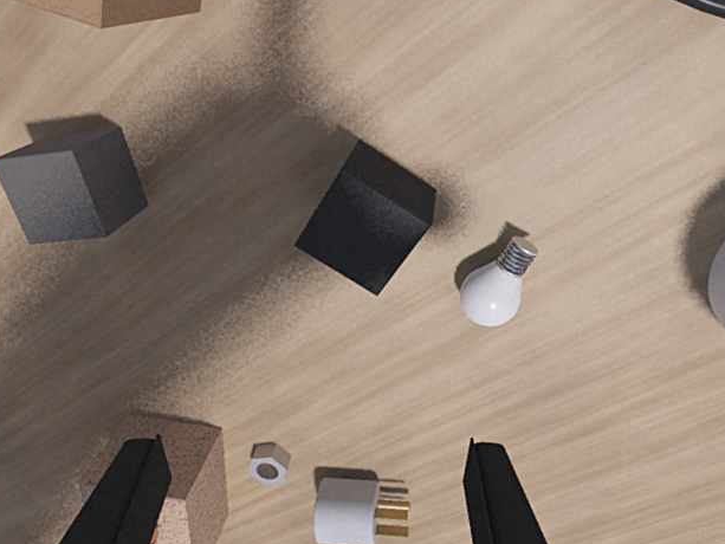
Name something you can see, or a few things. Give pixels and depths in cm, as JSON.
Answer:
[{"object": "block", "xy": [72, 186], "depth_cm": 20.9}, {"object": "box", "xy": [189, 489], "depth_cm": 26.9}, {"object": "bulb", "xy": [498, 285], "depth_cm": 21.8}, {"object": "plug", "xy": [356, 513], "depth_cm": 28.3}, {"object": "cube", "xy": [369, 219], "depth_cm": 19.5}, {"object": "nut", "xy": [269, 470], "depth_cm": 31.0}]

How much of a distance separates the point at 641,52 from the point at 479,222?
8.2cm

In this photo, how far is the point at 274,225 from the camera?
0.24 m

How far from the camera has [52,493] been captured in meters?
0.35

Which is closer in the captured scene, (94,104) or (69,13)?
(69,13)

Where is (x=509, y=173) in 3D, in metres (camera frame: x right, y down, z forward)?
(0.057, -0.038, 0.217)

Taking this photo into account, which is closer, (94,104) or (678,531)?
(94,104)

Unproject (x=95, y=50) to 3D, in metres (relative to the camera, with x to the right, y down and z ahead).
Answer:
(-0.102, -0.085, 0.219)

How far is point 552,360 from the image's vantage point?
9.99 inches

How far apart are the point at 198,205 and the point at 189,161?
0.063 feet

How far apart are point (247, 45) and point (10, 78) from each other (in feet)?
0.33

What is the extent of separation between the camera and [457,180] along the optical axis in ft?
0.73

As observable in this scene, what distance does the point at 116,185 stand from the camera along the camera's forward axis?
0.742ft

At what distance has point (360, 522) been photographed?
11.09 inches

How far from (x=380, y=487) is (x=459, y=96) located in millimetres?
211

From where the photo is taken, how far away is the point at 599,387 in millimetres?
257

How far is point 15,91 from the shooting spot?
0.762ft

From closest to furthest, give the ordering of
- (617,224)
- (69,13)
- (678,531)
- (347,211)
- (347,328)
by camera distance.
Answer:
(69,13) < (347,211) < (617,224) < (347,328) < (678,531)
